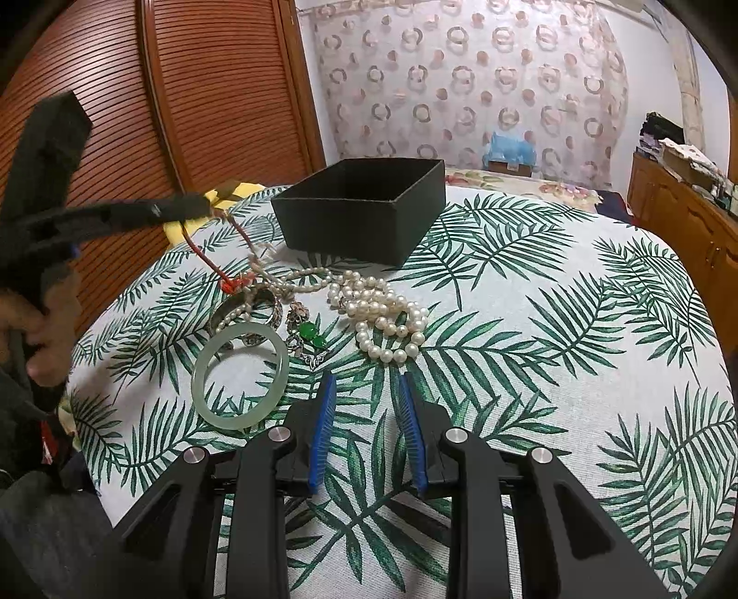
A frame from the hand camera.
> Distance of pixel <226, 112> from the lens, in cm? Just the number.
79.1
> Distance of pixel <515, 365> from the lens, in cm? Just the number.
14.3
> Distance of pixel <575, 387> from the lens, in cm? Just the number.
12.3
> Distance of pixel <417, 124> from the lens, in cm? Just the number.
176.5
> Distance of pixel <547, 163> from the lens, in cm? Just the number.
151.7
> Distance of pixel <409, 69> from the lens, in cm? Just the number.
146.9
